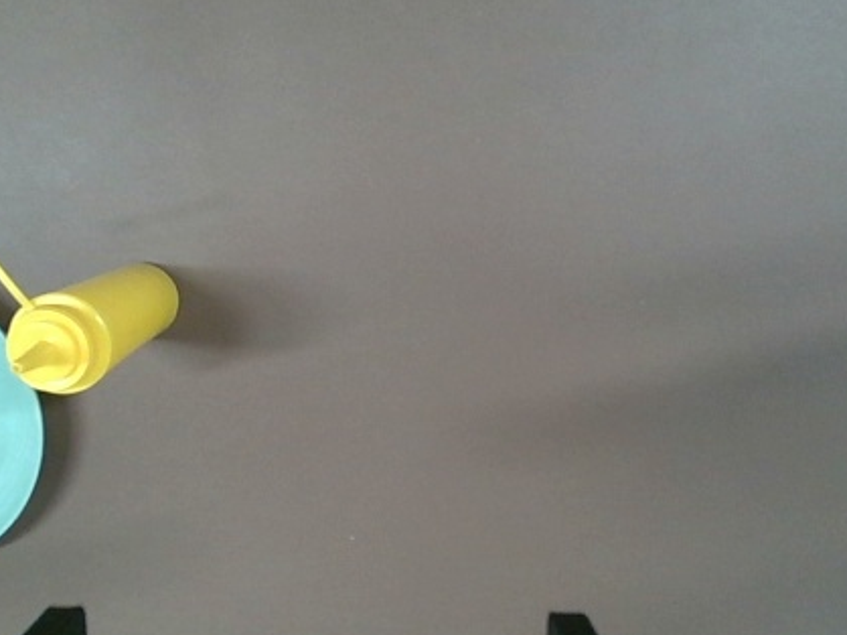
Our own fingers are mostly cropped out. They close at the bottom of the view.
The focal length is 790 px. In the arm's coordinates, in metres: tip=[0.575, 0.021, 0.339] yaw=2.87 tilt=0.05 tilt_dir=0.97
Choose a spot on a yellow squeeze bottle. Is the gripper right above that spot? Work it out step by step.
Yellow squeeze bottle: pixel (98, 327)
Where the gripper would land: (361, 352)
Error right in the picture ≈ -0.119 m
Error up in the picture ≈ 0.035 m
Picture right, in the arm's axes = (cos(yaw), sin(yaw)) = (cos(2.87), sin(2.87)) = (-0.963, 0.268)
Picture up, in the arm's axes = (-sin(yaw), cos(yaw)) = (-0.268, -0.963)
Move = error right × picture right + error up × picture up = -0.119 × (-0.963, 0.268) + 0.035 × (-0.268, -0.963) = (0.105, -0.066) m
New position = tip + move = (0.575, 0.021) + (0.105, -0.066) = (0.680, -0.045) m
Length of the move = √(0.105² + (-0.066)²) = 0.124 m
Lined up (within 0.02 m)? 0.124 ≥ 0.02, so no
